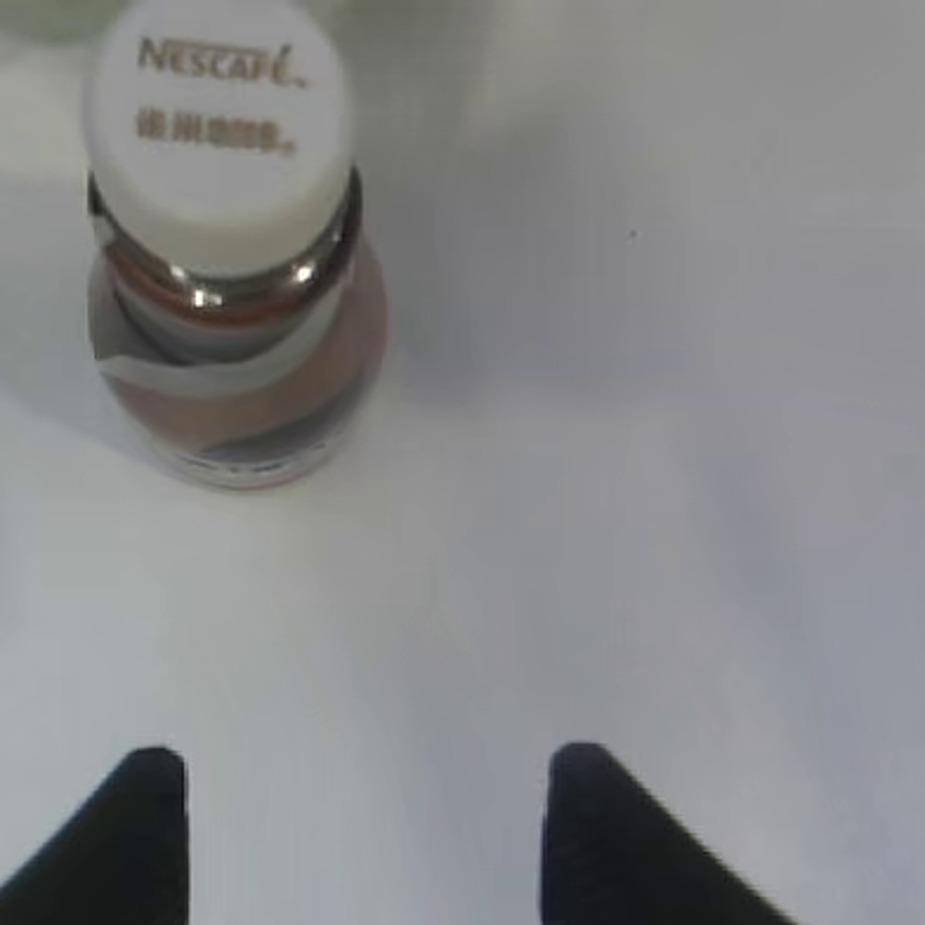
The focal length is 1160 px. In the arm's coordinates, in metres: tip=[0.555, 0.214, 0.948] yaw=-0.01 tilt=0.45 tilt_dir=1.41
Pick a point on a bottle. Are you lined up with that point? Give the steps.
Bottle: pixel (237, 296)
Spot straight below the gripper: (306, 703)
Error right in the picture: about -0.016 m
Error up in the picture: about 0.066 m
Picture right, in the arm's axes = (cos(yaw), sin(yaw)) = (cos(-0.01), sin(-0.01)) = (1.000, -0.010)
Picture up, in the arm's axes = (-sin(yaw), cos(yaw)) = (0.010, 1.000)
Move = error right * picture right + error up * picture up = -0.016 * (1.000, -0.010) + 0.066 * (0.010, 1.000) = (-0.015, 0.066) m
Target = tip + move = (0.555, 0.214) + (-0.015, 0.066) = (0.540, 0.280) m
Distance to move = sqrt((-0.015)^2 + 0.066^2) = 0.068 m
Lined up (within 0.02 m)? 0.068 >= 0.02, so no
